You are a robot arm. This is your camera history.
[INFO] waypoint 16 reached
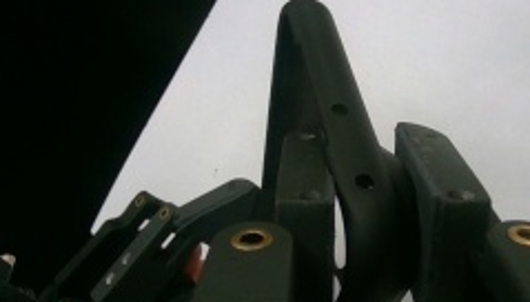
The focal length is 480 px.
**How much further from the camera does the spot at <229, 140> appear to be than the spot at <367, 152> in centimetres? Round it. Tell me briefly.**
It's 31 cm farther away.

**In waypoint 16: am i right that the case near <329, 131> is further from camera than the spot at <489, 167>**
no

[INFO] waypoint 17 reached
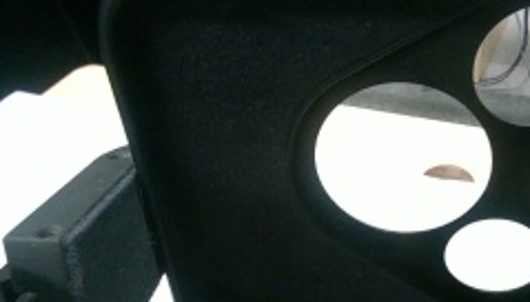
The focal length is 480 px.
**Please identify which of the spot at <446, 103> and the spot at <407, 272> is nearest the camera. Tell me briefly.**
The spot at <407, 272> is in front.

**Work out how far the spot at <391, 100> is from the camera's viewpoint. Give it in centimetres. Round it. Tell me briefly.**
The spot at <391, 100> sits about 158 cm away.

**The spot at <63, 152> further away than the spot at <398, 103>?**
no

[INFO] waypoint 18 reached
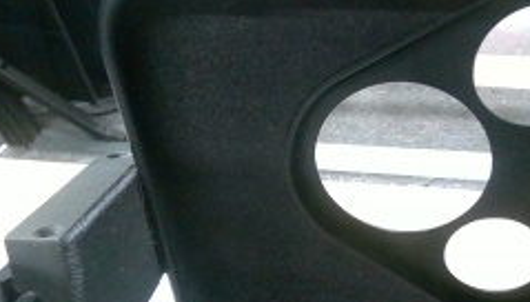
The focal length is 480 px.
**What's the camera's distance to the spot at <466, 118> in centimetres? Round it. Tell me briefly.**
Somewhere near 128 cm.

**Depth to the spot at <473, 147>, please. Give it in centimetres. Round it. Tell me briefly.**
Maybe 120 cm.

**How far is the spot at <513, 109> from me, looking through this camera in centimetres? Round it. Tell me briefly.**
It's about 129 cm away.

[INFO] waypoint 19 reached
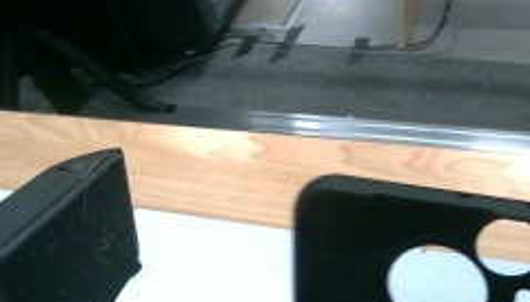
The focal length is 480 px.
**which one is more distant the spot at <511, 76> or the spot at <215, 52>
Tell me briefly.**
The spot at <215, 52>, I'd say.

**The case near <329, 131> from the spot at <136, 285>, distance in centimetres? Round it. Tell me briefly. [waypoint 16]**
Around 12 cm.

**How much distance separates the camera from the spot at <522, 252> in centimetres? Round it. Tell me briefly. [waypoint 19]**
Estimated at 27 cm.

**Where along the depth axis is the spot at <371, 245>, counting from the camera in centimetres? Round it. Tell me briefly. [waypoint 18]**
It's about 8 cm away.

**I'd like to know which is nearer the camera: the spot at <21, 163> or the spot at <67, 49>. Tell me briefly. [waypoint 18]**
The spot at <21, 163> is nearer the lens.

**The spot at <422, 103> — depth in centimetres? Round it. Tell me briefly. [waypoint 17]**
Estimated at 154 cm.

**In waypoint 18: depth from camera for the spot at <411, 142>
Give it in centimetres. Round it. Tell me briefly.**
The spot at <411, 142> sits about 126 cm away.

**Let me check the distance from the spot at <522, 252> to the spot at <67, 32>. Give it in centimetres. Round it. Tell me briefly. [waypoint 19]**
144 cm or so.

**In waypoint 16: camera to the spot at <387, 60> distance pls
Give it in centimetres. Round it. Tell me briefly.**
30 cm or so.

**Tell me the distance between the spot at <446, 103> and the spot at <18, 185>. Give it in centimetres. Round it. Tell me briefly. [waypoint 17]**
I'd say 131 cm.

